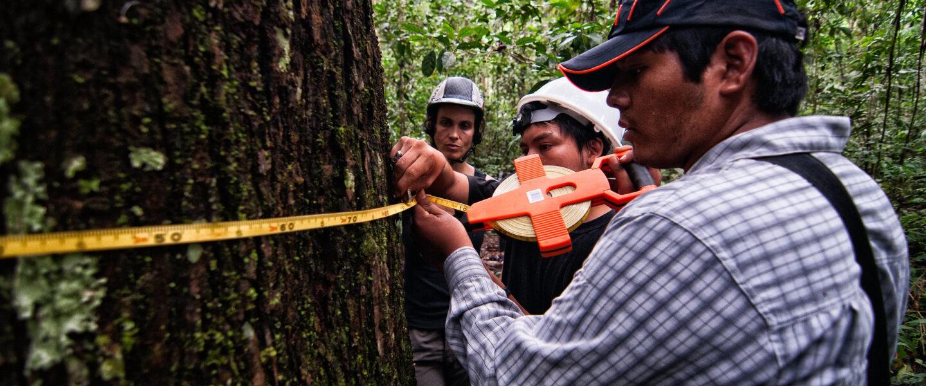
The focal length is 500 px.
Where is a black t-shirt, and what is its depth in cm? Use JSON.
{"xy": [428, 278], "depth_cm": 168.8}
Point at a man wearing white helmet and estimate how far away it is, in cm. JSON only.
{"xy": [555, 145], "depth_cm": 144.0}
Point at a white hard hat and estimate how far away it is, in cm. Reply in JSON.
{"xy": [573, 107], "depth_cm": 143.7}
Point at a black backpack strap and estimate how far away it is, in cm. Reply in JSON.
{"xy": [858, 246], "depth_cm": 70.7}
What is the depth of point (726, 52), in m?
0.833
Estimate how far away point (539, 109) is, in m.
1.491
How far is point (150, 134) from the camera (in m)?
0.566
